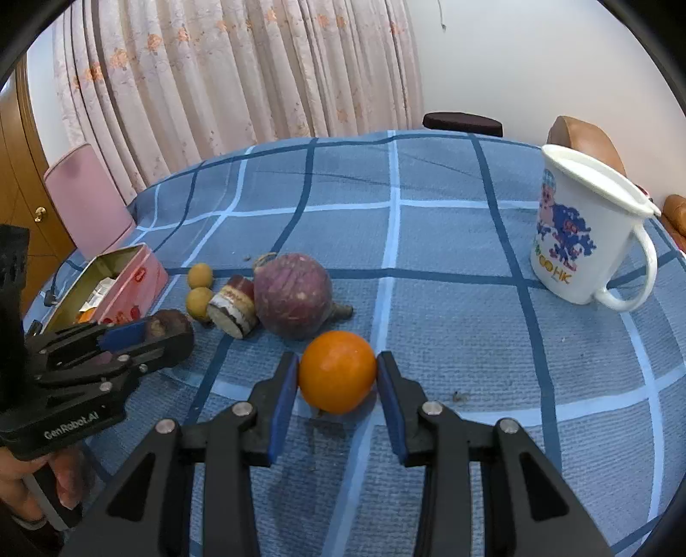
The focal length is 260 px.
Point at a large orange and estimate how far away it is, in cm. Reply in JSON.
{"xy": [337, 374], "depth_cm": 10.4}
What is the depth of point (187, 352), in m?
0.144
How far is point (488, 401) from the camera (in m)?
0.112
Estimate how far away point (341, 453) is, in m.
0.109
